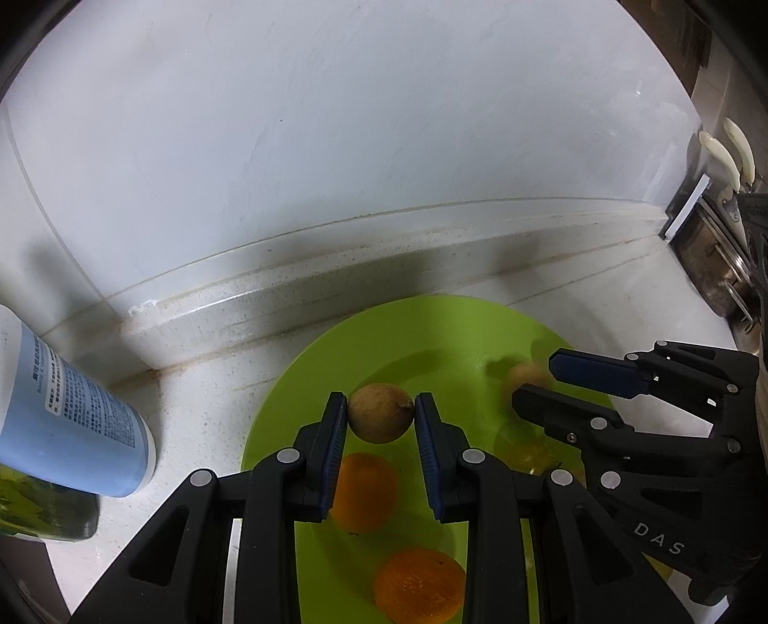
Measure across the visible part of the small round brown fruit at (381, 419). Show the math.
Real span ~ 2.5 cm
Opposite edges: (381, 382), (381, 444)
Span in pixels = 444 - 382 = 62 px
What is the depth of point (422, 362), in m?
0.17
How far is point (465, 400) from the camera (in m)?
0.16
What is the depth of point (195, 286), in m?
0.14
